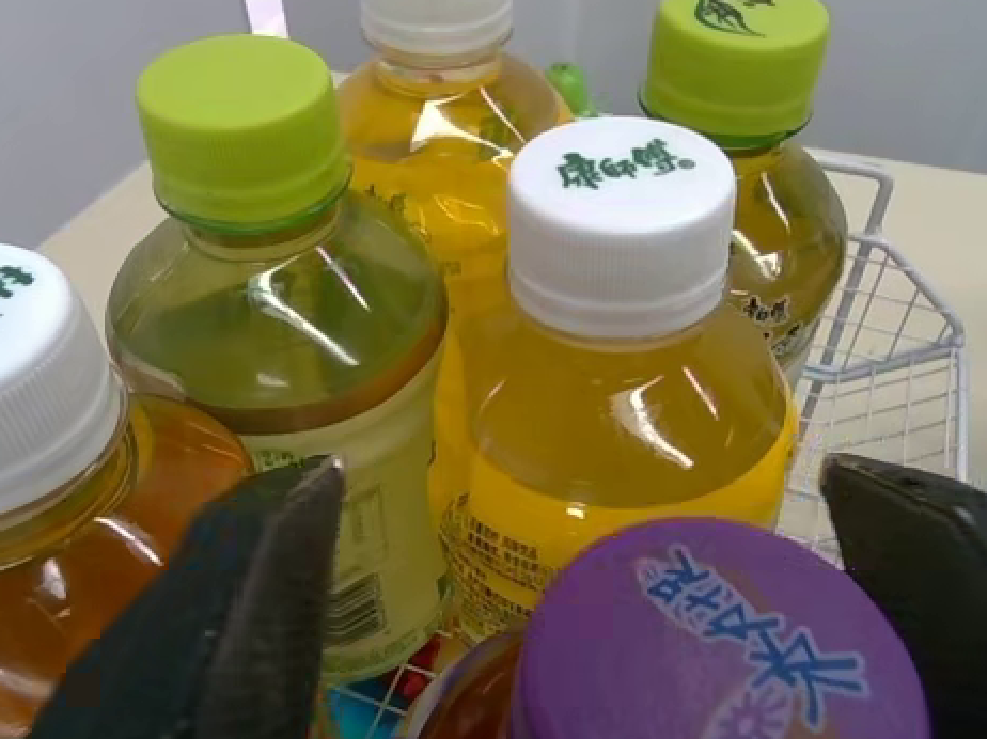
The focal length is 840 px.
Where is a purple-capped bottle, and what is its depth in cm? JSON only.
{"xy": [697, 735], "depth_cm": 6.0}
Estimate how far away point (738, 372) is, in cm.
12.7
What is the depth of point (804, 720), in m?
0.061
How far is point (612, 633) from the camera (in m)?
0.067
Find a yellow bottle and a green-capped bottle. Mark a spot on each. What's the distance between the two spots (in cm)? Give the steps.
Yellow bottle: at (627, 398), depth ≈ 12.0 cm
Green-capped bottle: at (280, 304), depth ≈ 14.4 cm
Offset in the image plane ≈ 5.8 cm
Depth offset = 14.4 - 12.0 = 2.4 cm
Straight-line distance = √(offset in the image plane² + depth offset²) = √(5.8² + 2.4²) = 6.3 cm
